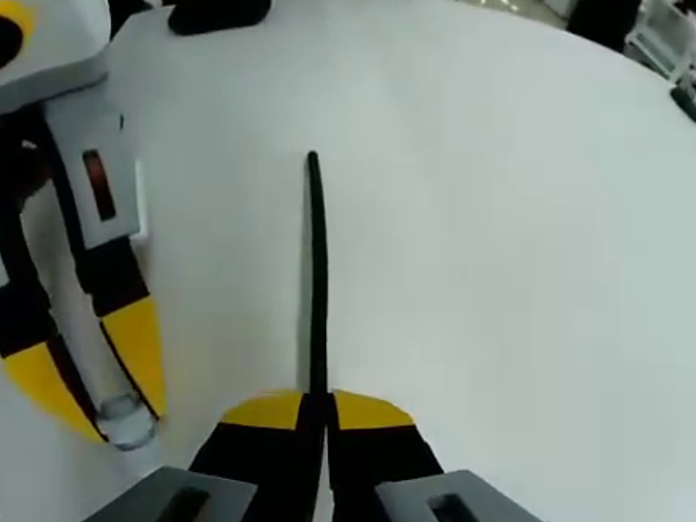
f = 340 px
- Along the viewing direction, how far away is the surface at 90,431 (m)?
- 0.090 m, roughly.
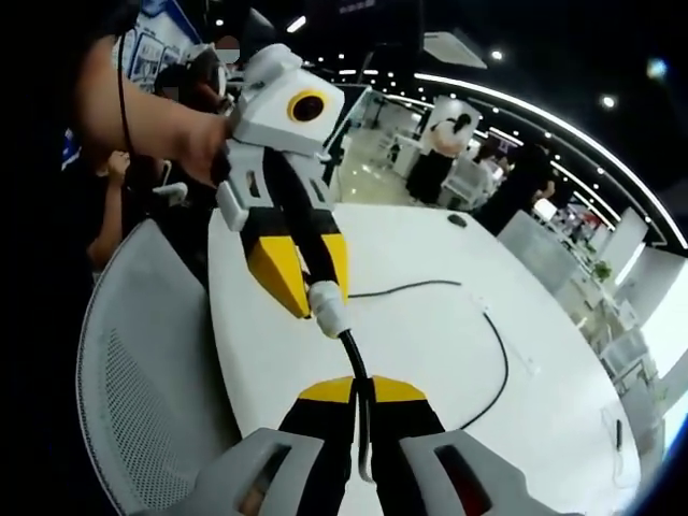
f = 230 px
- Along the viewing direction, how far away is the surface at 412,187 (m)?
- 3.333 m, roughly.
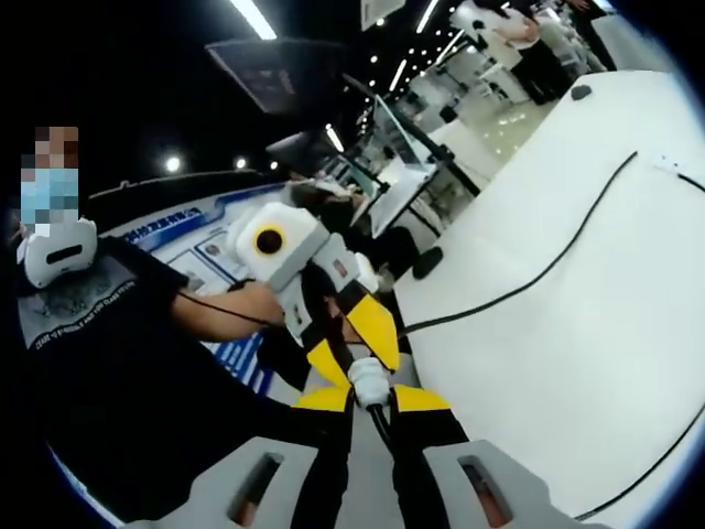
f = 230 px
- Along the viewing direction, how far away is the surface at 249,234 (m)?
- 0.171 m, roughly.
